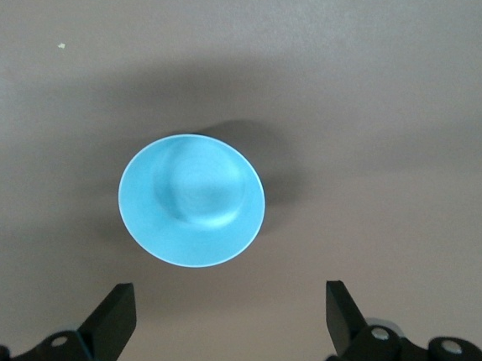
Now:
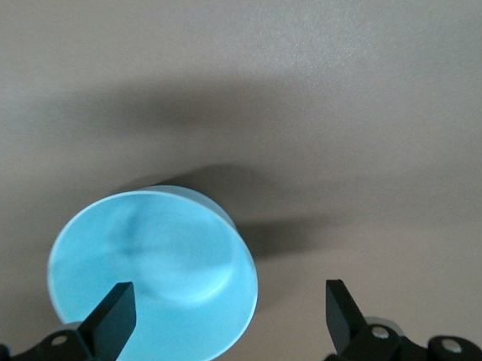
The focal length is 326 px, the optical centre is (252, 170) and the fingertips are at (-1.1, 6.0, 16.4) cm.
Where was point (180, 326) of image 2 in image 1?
[204, 241]
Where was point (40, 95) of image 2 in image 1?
[104, 68]
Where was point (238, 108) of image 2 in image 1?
[250, 78]
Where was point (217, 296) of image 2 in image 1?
[231, 222]
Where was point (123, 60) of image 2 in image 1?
[165, 41]
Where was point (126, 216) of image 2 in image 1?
[167, 157]
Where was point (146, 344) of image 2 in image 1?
[180, 251]
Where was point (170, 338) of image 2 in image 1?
[197, 248]
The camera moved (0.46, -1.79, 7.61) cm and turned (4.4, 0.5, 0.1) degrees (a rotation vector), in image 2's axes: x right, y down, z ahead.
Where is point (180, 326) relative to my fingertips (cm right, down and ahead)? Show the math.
Match in image 1: (204, 241)
Lens distortion: small
Without the rotation = (204, 241) rotated by (-4.4, -0.5, -0.1) degrees = (200, 268)
Parallax in y = 268 − 326 = -58 px
Pixels from centre = 268 − 170 = 98 px
Depth = (focal length × move down − pixels from centre × move ahead) ÷ parallax = (326 × (-1.79) − 98 × 7.61) ÷ (-58) = (-583.54 − 745.78) ÷ (-58) = -1329.32 ÷ (-58) = 22.9 cm
Right of the camera = (x − centre x) × depth ÷ focal length = (180 − 252) × 22.9 ÷ 326 = -5.1 cm
Down from the camera = (y − centre y) × depth ÷ focal length = (326 − 170) × 22.9 ÷ 326 = 11.0 cm
From the fingertips = (right, down, depth) − fingertips = (-5.1, 11.0, 22.9) − (-1.1, 6.0, 16.4) = (-4.0, 5.0, 6.5) cm
If I closed now, would that point be between the fingertips? no
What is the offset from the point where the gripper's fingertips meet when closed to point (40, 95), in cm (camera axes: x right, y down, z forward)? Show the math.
Match in image 1: (104, 68)
Lens distortion: small
Without the rotation = (104, 68) rotated by (-4.4, -0.5, -0.1) degrees = (104, 95)
Parallax in x = 104 − 40 = 64 px
Pixels from centre = 104 − 252 = -148 px
Depth = (focal length × move right − pixels from centre × move ahead) ÷ parallax = (326 × 0.46 − (-148) × 7.61) ÷ 64 = (149.96 − (-1126.28)) ÷ 64 = 1276.24 ÷ 64 = 19.9 cm
Right of the camera = (x − centre x) × depth ÷ focal length = (40 − 252) × 19.9 ÷ 326 = -12.9 cm
Down from the camera = (y − centre y) × depth ÷ focal length = (95 − 170) × 19.9 ÷ 326 = -4.6 cm
From the fingertips = (right, down, depth) − fingertips = (-12.9, -4.6, 19.9) − (-1.1, 6.0, 16.4) = (-11.8, -10.6, 3.5) cm
If I closed now, would that point be between the fingertips? no
